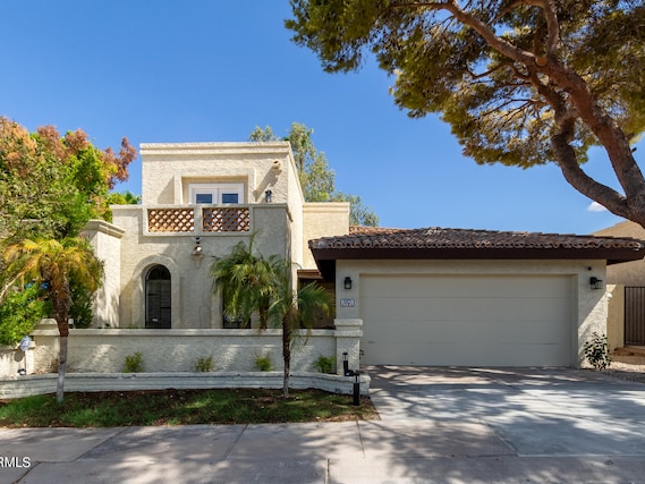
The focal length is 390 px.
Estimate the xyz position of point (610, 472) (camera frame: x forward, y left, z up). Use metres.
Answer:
(4.30, -3.12, -2.50)

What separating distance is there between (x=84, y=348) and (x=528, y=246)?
34.8ft

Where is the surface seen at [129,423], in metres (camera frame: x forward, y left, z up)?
(5.95, 2.97, -2.80)

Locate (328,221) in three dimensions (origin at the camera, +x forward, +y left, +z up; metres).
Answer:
(14.99, -0.21, 0.78)

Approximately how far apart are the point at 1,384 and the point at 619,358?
15784 mm

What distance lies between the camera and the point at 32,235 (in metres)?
7.88

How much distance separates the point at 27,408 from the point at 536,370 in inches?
434

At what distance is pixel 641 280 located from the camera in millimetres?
15165

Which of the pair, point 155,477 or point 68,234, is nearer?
point 155,477

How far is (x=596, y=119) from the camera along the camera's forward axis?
789 cm

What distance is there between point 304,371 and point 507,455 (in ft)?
14.2

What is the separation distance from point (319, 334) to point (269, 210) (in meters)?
3.83

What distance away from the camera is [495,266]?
10441 millimetres

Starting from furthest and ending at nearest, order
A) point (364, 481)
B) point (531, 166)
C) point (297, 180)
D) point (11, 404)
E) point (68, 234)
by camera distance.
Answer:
point (297, 180)
point (531, 166)
point (68, 234)
point (11, 404)
point (364, 481)

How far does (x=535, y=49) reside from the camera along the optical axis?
9120 mm

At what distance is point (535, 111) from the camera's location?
10979 millimetres

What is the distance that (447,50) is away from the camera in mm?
9453

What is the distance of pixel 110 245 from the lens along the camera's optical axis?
986cm

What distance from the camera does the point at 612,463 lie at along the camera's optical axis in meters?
4.49

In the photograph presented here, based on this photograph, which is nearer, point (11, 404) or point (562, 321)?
point (11, 404)

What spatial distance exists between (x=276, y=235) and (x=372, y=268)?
272cm

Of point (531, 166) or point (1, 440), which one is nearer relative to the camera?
point (1, 440)

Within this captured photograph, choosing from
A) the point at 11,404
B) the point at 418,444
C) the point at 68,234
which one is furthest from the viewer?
the point at 68,234
